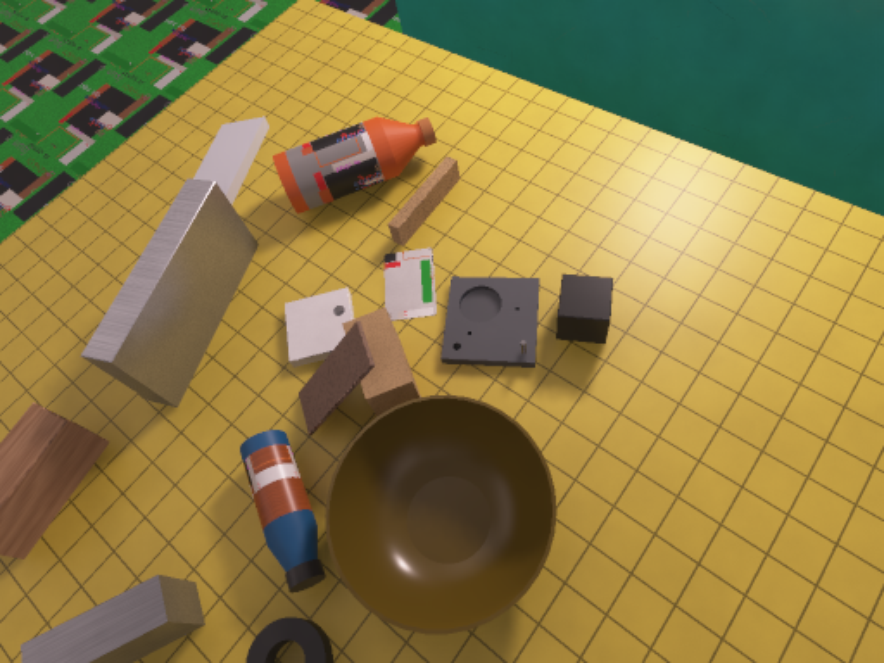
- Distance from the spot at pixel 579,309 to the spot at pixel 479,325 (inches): 3.9
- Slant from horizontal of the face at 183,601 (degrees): 90
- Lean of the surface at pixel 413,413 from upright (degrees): 19
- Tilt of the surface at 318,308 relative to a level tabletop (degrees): 0
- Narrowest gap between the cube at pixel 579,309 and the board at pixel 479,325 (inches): 0.7
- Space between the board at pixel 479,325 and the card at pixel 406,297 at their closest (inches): 0.5
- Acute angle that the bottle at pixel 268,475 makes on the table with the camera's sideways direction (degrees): 65
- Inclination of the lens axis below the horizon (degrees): 60
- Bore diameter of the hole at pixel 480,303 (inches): 1.7
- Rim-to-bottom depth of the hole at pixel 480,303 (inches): 0.3
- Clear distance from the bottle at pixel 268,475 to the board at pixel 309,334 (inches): 3.0
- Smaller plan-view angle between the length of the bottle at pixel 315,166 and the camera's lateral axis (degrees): 20
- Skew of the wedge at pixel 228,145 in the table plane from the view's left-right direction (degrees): 78
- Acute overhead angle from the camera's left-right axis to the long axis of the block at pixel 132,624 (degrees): 26
